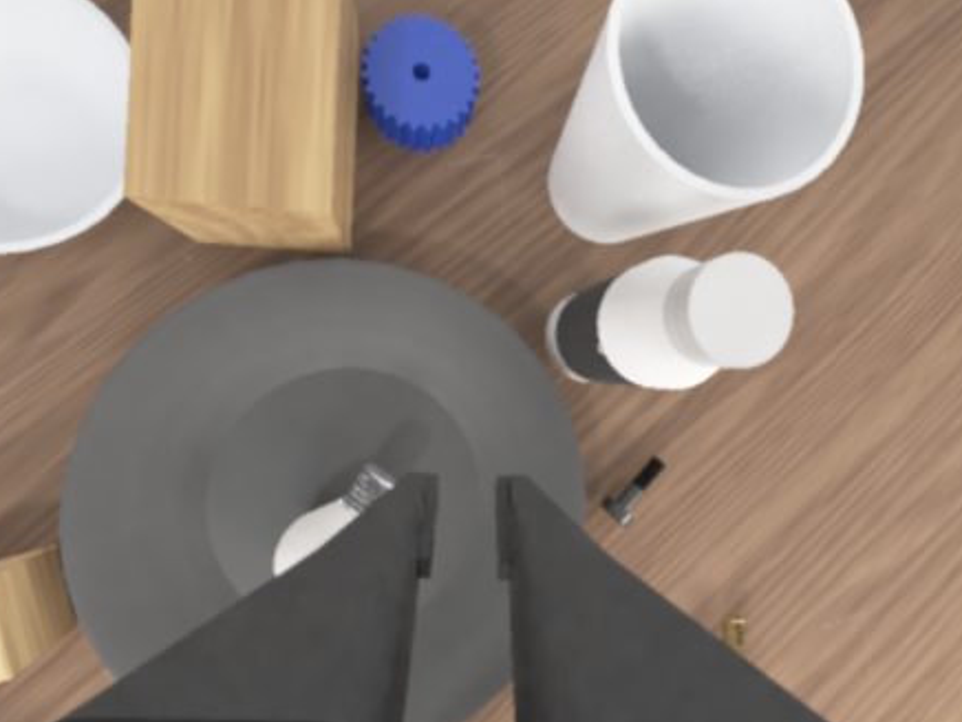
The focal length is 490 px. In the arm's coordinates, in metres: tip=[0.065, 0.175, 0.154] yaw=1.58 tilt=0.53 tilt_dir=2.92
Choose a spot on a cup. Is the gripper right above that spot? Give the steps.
Cup: pixel (709, 82)
Spot straight below the gripper: (433, 419)
Gap right in the image ≈ 0.098 m
Gap up in the image ≈ 0.137 m
Image right, in the arm's axes = (cos(yaw), sin(yaw)) = (cos(1.58), sin(1.58)) = (-0.009, 1.000)
Image up, in the arm's axes = (-sin(yaw), cos(yaw)) = (-1.000, -0.009)
Move = gap right × image right + gap up × image up = 0.098 × (-0.009, 1.000) + 0.137 × (-1.000, -0.009) = (-0.138, 0.097) m
New position = tip + move = (0.065, 0.175) + (-0.138, 0.097) = (-0.073, 0.272) m
Length of the move = √((-0.138)² + 0.097²) = 0.169 m
Lined up (within 0.02 m)? 0.169 ≥ 0.02, so no
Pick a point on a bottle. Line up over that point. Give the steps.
Bottle: pixel (671, 321)
Spot straight below the gripper: (433, 419)
Gap right in the image ≈ 0.057 m
Gap up in the image ≈ 0.037 m
Image right, in the arm's axes = (cos(yaw), sin(yaw)) = (cos(1.58), sin(1.58)) = (-0.009, 1.000)
Image up, in the arm's axes = (-sin(yaw), cos(yaw)) = (-1.000, -0.009)
Move = gap right × image right + gap up × image up = 0.057 × (-0.009, 1.000) + 0.037 × (-1.000, -0.009) = (-0.038, 0.057) m
New position = tip + move = (0.065, 0.175) + (-0.038, 0.057) = (0.027, 0.232) m
Length of the move = √((-0.038)² + 0.057²) = 0.069 m
Already lined up (within 0.02 m)? 0.069 ≥ 0.02, so no
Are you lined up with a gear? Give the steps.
Gear: pixel (411, 98)
Spot straight below the gripper: (433, 419)
Gap right in the image ≈ -0.016 m
Gap up in the image ≈ 0.132 m
Image right, in the arm's axes = (cos(yaw), sin(yaw)) = (cos(1.58), sin(1.58)) = (-0.009, 1.000)
Image up, in the arm's axes = (-sin(yaw), cos(yaw)) = (-1.000, -0.009)
Move = gap right × image right + gap up × image up = -0.016 × (-0.009, 1.000) + 0.132 × (-1.000, -0.009) = (-0.132, -0.017) m
New position = tip + move = (0.065, 0.175) + (-0.132, -0.017) = (-0.067, 0.158) m
Length of the move = √((-0.132)² + (-0.017)²) = 0.133 m
Lined up (within 0.02 m)? 0.133 ≥ 0.02, so no
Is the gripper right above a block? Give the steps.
Block: pixel (241, 76)
Spot straight below the gripper: (433, 419)
Gap right in the image ≈ -0.069 m
Gap up in the image ≈ 0.114 m
Image right, in the arm's axes = (cos(yaw), sin(yaw)) = (cos(1.58), sin(1.58)) = (-0.009, 1.000)
Image up, in the arm's axes = (-sin(yaw), cos(yaw)) = (-1.000, -0.009)
Move = gap right × image right + gap up × image up = -0.069 × (-0.009, 1.000) + 0.114 × (-1.000, -0.009) = (-0.113, -0.070) m
New position = tip + move = (0.065, 0.175) + (-0.113, -0.070) = (-0.048, 0.105) m
Length of the move = √((-0.113)² + (-0.070)²) = 0.133 m
Lined up (within 0.02 m)? 0.133 ≥ 0.02, so no
